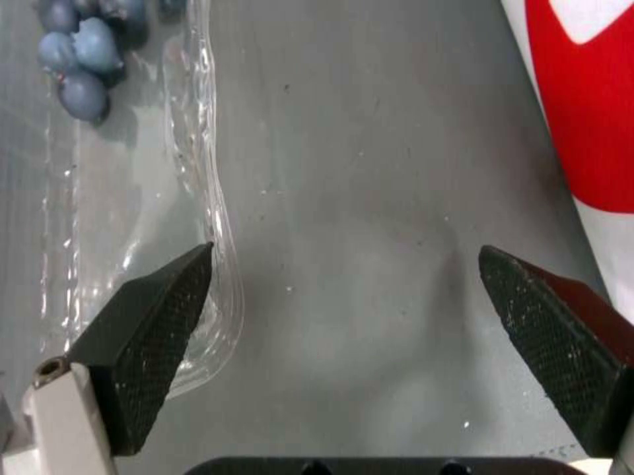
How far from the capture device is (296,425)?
0.126 metres

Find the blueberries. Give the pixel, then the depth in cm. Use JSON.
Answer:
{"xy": [86, 52], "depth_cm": 15.5}

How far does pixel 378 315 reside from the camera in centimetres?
13.3

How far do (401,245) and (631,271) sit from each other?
0.077m

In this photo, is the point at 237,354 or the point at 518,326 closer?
the point at 518,326

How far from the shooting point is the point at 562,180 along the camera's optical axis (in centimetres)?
13.8

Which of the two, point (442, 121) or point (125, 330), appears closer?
point (125, 330)

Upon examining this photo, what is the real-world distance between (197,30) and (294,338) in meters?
0.136

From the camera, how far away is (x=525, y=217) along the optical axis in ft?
0.446

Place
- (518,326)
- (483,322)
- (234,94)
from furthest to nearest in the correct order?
(234,94), (483,322), (518,326)

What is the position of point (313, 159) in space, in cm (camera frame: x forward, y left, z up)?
(15.1, 0.2, 2.9)

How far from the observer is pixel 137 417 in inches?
2.88

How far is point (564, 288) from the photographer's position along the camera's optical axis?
8.8cm

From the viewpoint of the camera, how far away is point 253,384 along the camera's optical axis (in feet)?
0.430

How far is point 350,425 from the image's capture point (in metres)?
0.125

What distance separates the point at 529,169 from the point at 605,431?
0.308ft

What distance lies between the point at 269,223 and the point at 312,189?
0.023m

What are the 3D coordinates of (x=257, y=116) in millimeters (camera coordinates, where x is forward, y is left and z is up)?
(158, 29, 47)
